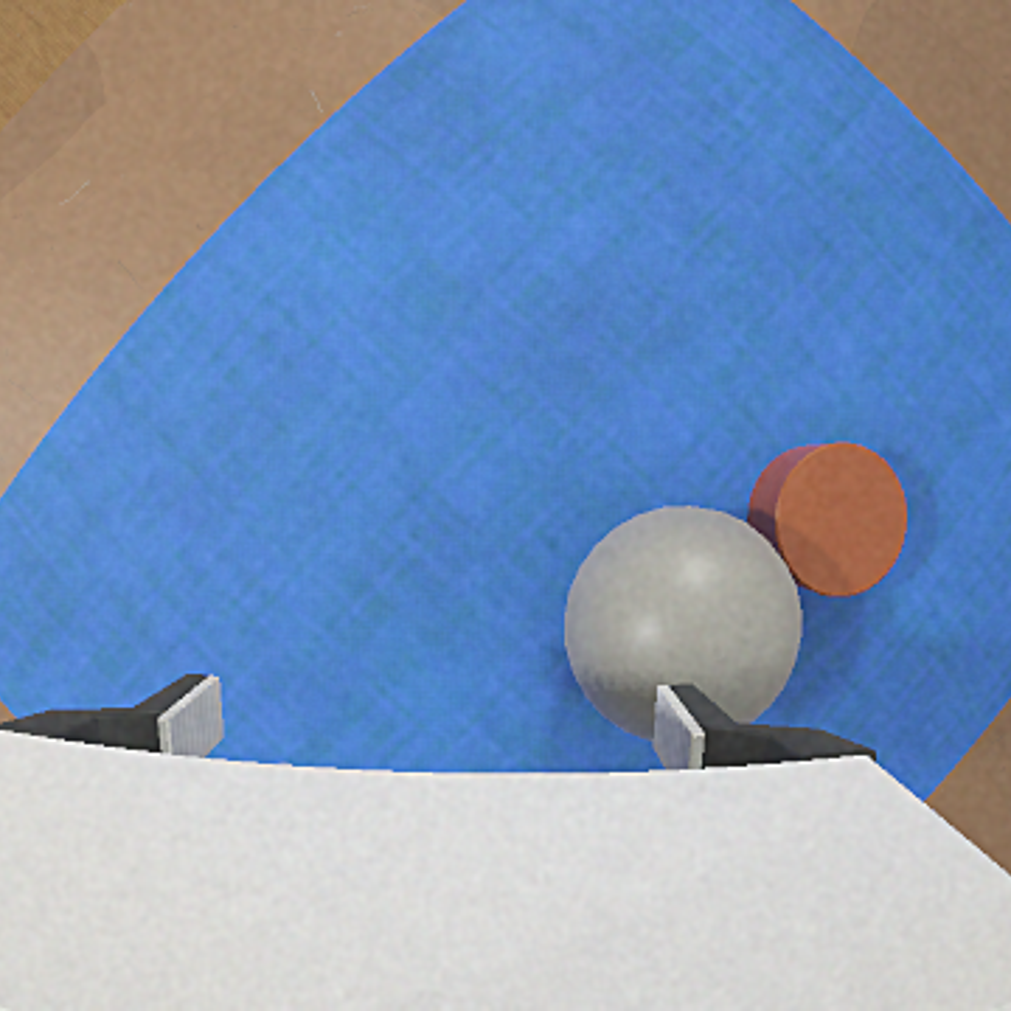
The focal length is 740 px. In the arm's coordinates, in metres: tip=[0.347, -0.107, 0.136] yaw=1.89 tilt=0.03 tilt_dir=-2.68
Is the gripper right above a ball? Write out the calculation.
Ball: pixel (681, 616)
Where the gripper would land: (454, 630)
Error right in the picture ≈ 0.056 m
Error up in the picture ≈ 0.016 m
Picture right, in the arm's axes = (cos(yaw), sin(yaw)) = (cos(1.89), sin(1.89)) = (-0.314, 0.949)
Picture up, in the arm's axes = (-sin(yaw), cos(yaw)) = (-0.949, -0.314)
Move = error right × picture right + error up × picture up = 0.056 × (-0.314, 0.949) + 0.016 × (-0.949, -0.314) = (-0.033, 0.048) m
Target = tip + move = (0.347, -0.107) + (-0.033, 0.048) = (0.314, -0.059) m
Length of the move = √((-0.033)² + 0.048²) = 0.058 m
Lined up (within 0.02 m)? 0.058 ≥ 0.02, so no
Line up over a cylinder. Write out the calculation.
Cylinder: pixel (832, 515)
Where the gripper would land: (454, 630)
Error right in the picture ≈ 0.114 m
Error up in the picture ≈ 0.038 m
Picture right, in the arm's axes = (cos(yaw), sin(yaw)) = (cos(1.89), sin(1.89)) = (-0.314, 0.949)
Picture up, in the arm's axes = (-sin(yaw), cos(yaw)) = (-0.949, -0.314)
Move = error right × picture right + error up × picture up = 0.114 × (-0.314, 0.949) + 0.038 × (-0.949, -0.314) = (-0.072, 0.096) m
Target = tip + move = (0.347, -0.107) + (-0.072, 0.096) = (0.275, -0.011) m
Length of the move = √((-0.072)² + 0.096²) = 0.120 m
Lined up to begin with (within 0.02 m)? 0.120 ≥ 0.02, so no
